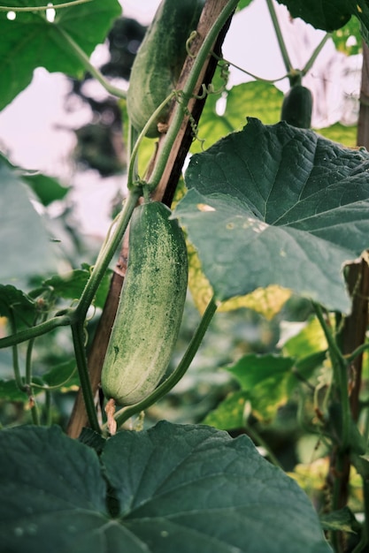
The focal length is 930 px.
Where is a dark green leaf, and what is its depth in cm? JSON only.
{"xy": [206, 495], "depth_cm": 63.5}
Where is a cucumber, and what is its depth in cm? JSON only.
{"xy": [147, 306], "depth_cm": 71.5}
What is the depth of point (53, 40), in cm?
105.1
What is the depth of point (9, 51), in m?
1.02
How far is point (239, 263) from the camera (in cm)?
61.9
